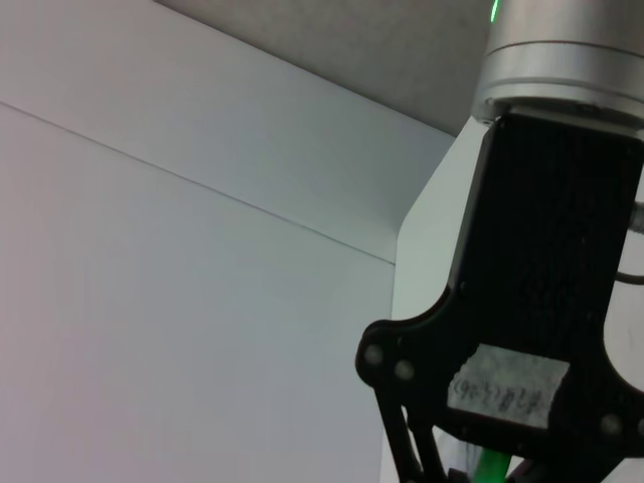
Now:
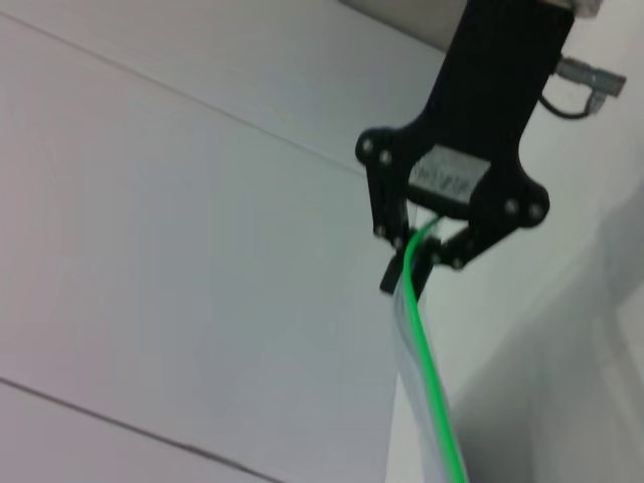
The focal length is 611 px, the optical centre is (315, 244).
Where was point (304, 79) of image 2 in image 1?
[276, 149]
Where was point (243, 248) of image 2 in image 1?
[218, 324]
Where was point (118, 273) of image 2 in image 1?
[87, 358]
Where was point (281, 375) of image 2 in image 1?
[261, 461]
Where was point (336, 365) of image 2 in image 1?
[319, 446]
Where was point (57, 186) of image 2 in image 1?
[24, 268]
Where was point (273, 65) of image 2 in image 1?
[245, 137]
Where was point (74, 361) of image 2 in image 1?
[40, 458]
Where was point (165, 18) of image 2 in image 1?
[136, 94]
